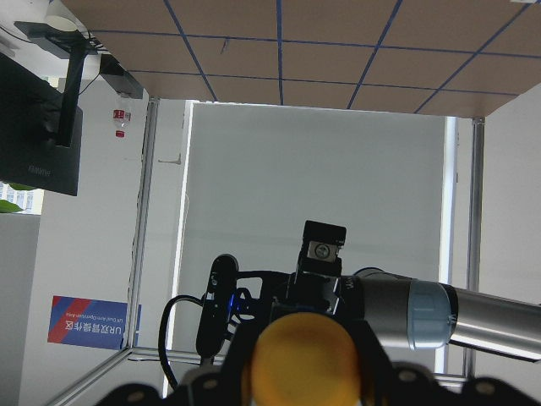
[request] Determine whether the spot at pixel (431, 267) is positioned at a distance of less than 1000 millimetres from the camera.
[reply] No
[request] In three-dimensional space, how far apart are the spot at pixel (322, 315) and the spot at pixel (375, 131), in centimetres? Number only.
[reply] 241
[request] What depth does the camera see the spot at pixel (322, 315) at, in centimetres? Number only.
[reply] 17
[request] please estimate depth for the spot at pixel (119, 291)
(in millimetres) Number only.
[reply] 2473
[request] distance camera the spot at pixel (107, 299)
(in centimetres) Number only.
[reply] 247
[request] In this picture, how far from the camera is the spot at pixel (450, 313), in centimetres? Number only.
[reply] 42
